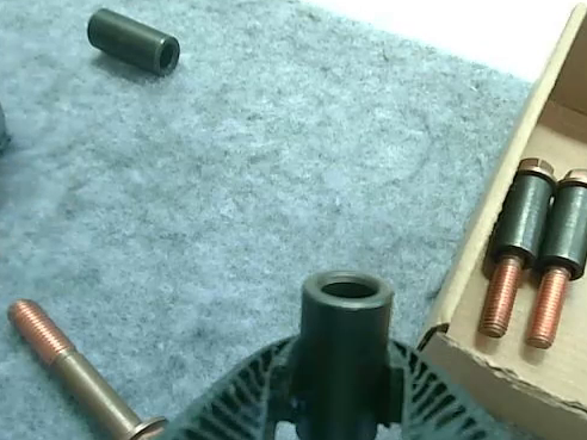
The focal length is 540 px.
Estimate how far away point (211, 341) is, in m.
0.19
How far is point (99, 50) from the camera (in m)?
0.24
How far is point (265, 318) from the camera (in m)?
0.19
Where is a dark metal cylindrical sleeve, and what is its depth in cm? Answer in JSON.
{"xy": [121, 36], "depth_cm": 22.9}
